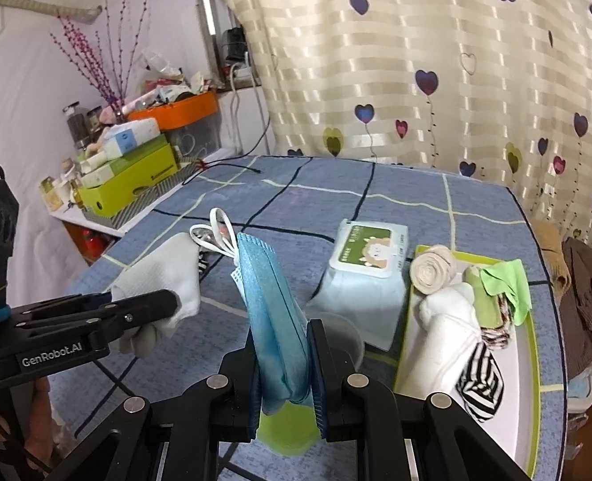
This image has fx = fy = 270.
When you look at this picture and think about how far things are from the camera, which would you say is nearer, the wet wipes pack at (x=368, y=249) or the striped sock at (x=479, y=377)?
The striped sock is closer to the camera.
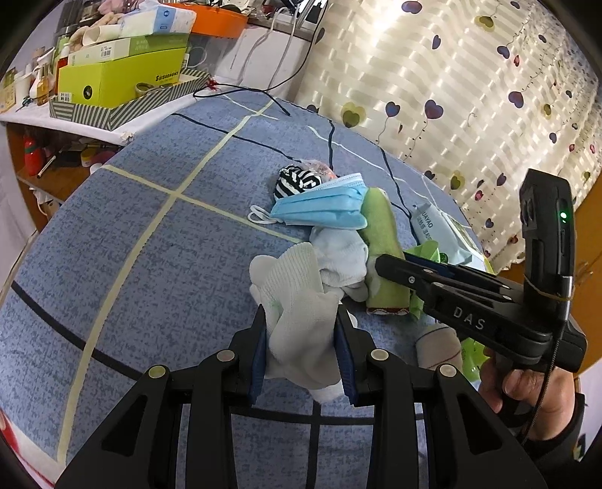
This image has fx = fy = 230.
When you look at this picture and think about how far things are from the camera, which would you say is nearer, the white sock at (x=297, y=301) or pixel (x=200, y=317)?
The white sock at (x=297, y=301) is closer to the camera.
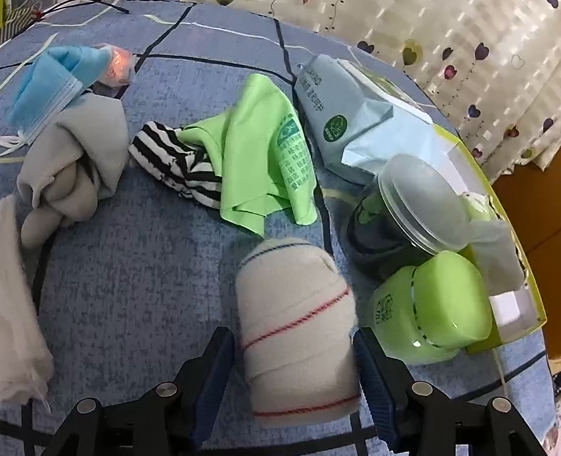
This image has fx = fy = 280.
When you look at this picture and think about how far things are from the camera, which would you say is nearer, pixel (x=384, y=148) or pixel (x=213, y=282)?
Pixel (x=213, y=282) is closer to the camera.
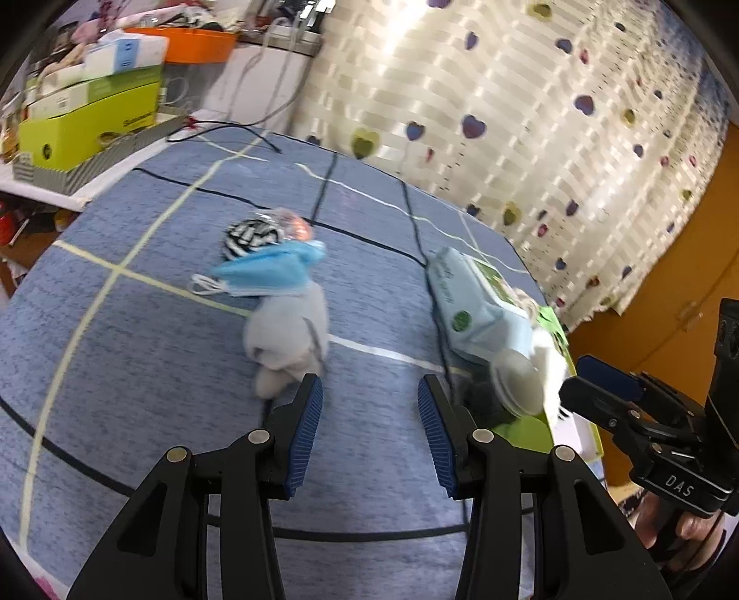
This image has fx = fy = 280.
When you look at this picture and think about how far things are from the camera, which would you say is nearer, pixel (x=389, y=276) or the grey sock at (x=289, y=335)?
The grey sock at (x=289, y=335) is closer to the camera.
